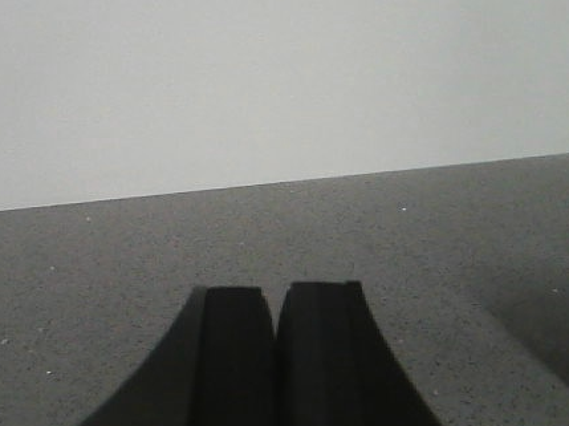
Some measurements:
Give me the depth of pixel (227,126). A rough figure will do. About 68 cm
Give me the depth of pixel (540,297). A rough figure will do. About 44 cm
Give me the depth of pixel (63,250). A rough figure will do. About 55 cm
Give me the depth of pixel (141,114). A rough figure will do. About 66 cm
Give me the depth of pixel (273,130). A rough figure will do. About 69 cm
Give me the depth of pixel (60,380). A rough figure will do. About 37 cm
